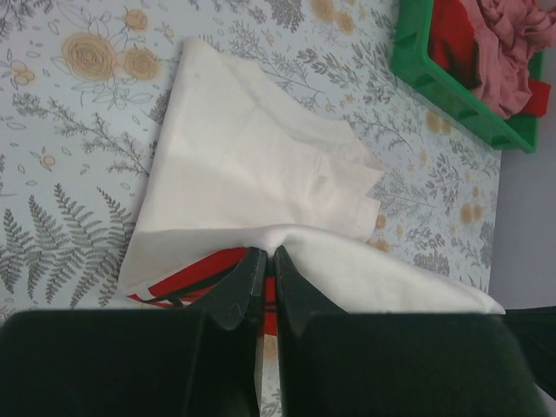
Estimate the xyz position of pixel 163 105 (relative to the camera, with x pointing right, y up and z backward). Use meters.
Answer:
(-0.099, 0.098, -0.313)

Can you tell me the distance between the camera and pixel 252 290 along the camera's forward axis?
0.303 feet

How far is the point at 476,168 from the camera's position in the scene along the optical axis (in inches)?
24.71

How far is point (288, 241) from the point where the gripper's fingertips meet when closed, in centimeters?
1.1

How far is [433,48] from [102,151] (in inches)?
18.09

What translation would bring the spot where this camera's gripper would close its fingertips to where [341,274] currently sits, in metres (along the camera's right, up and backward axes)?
(0.038, -0.014, -0.025)

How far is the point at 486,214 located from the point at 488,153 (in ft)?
0.39

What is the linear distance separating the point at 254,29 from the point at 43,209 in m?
0.27

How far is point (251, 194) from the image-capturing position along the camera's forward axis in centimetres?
35.9

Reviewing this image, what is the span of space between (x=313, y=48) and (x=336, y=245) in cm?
32.5

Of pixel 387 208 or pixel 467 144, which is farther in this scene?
pixel 467 144

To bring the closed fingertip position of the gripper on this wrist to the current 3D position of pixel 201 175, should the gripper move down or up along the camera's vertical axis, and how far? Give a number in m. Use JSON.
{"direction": "up", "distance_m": 0.052}

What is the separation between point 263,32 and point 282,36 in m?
0.03

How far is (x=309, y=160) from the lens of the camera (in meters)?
0.41

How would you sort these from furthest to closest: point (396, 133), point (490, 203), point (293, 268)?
point (490, 203) > point (396, 133) > point (293, 268)

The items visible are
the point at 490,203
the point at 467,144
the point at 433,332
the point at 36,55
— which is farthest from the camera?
the point at 490,203

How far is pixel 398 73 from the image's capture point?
0.49 metres

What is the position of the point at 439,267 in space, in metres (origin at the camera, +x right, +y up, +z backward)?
(0.275, -0.091, -0.555)

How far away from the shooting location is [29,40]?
10.11 inches

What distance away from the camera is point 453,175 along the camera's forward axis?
22.96 inches

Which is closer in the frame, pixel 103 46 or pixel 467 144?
pixel 103 46

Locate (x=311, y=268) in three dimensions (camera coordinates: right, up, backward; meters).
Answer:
(0.019, -0.028, -0.164)

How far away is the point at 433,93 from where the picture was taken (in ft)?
1.70

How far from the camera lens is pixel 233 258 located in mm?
153

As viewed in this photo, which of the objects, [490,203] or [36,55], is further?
[490,203]

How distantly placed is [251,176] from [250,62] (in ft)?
0.40

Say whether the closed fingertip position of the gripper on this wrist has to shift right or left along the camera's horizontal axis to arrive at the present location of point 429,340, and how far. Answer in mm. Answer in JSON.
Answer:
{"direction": "right", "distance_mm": 16}
